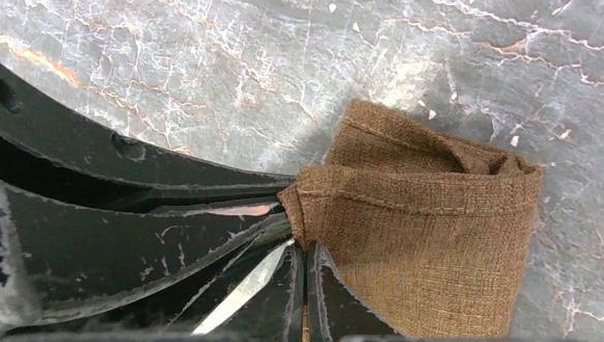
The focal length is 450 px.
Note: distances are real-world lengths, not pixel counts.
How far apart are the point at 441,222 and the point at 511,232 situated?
0.074ft

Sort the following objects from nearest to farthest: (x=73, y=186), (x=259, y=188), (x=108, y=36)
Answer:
1. (x=73, y=186)
2. (x=259, y=188)
3. (x=108, y=36)

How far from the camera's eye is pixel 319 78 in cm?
19.4

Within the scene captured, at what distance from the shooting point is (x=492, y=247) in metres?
0.147

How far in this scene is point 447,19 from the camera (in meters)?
0.169

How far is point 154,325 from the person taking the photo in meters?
0.128

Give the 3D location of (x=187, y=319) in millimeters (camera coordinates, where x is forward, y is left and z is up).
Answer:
(146, 38, -49)

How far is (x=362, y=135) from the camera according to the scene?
0.575ft

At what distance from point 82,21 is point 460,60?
0.682 feet

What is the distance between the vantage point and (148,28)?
237mm

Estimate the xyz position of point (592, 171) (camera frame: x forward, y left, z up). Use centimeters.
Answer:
(14.9, -9.8, 0.0)

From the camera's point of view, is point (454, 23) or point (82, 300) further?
point (454, 23)

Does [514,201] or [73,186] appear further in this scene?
[514,201]

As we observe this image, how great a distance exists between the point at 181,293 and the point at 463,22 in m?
0.135

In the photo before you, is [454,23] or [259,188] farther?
[454,23]

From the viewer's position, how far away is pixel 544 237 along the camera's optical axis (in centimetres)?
15.6

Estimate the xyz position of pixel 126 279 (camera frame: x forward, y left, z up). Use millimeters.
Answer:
(84, 33, -21)

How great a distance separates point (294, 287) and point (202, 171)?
0.144ft

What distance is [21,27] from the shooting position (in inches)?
11.23

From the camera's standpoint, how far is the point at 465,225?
148 millimetres

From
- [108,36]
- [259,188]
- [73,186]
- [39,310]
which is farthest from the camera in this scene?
[108,36]

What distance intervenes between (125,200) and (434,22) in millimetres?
128

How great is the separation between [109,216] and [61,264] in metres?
0.020
